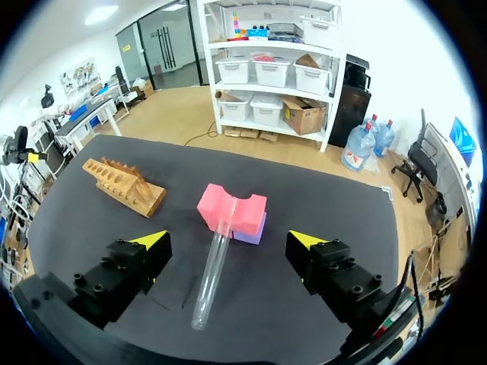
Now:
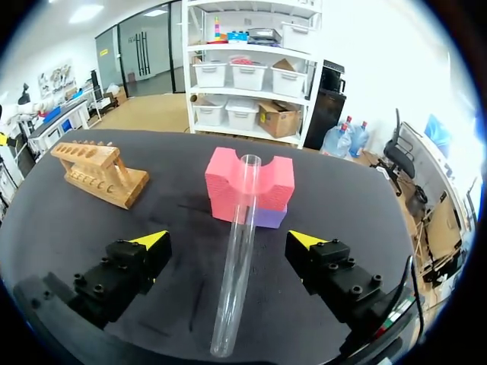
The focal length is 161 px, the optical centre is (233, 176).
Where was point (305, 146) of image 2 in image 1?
[330, 143]
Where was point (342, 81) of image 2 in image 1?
[367, 77]
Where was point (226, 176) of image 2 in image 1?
[211, 210]
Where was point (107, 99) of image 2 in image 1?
[134, 93]
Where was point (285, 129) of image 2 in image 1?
[310, 126]
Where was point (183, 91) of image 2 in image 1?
[210, 83]
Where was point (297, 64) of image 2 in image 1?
[321, 58]
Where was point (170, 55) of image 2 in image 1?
[194, 48]
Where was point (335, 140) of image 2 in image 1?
[359, 139]
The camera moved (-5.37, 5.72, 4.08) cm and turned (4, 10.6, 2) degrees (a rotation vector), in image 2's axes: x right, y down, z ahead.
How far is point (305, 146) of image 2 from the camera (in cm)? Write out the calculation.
Same point in image 1: (330, 143)
Lens distortion: too large to triangulate
Depth by eye ≈ 163.9 cm
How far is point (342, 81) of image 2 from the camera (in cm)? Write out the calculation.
Same point in image 1: (367, 77)
Lens distortion: too large to triangulate
Depth by eye ≈ 114.4 cm
